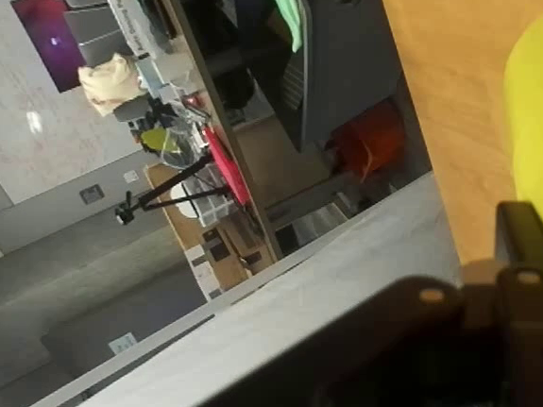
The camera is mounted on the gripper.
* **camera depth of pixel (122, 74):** 3497 millimeters
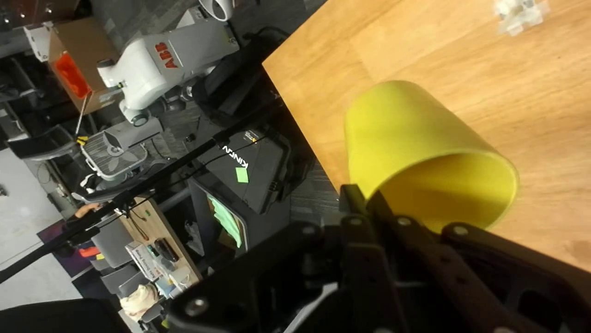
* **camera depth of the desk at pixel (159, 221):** 2079 millimeters
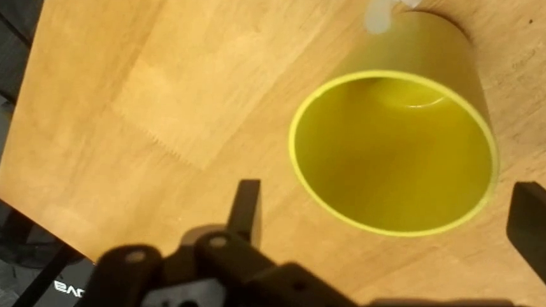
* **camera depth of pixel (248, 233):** 125 millimeters
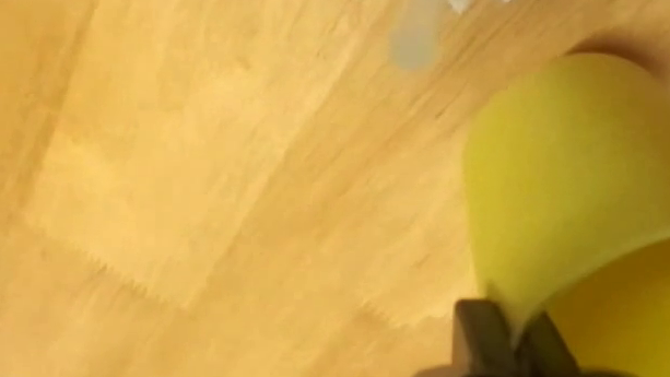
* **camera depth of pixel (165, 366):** 370 millimeters
